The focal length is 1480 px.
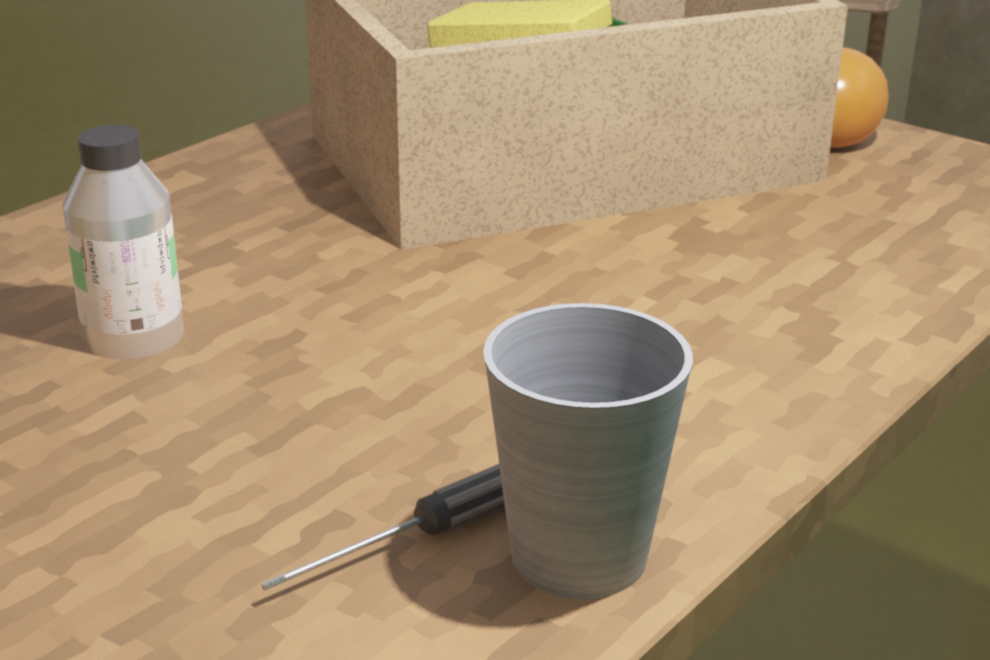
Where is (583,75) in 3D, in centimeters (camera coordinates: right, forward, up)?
(5.3, 88.7, 15.3)

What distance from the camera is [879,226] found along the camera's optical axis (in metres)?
0.930

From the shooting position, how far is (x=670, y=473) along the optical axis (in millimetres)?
688

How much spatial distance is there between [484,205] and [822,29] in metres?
0.245

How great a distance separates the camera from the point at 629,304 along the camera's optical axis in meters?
0.835

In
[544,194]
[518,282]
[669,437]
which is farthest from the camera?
[544,194]

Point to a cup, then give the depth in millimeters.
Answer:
(584, 451), 561 millimeters

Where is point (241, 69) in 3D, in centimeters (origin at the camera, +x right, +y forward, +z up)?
(-61.6, 359.2, 63.5)

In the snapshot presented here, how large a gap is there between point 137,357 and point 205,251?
0.130 meters

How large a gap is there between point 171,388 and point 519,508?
23.8 centimetres

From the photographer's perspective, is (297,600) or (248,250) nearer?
(297,600)

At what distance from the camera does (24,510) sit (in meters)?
0.659

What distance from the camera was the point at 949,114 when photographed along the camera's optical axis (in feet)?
8.958

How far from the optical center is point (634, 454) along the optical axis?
0.567 metres

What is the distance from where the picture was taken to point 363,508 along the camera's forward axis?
66.2cm

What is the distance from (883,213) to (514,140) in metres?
0.247

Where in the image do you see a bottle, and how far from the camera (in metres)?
[121, 249], 0.747 metres

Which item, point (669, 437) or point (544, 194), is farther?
point (544, 194)

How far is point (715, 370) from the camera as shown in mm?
771
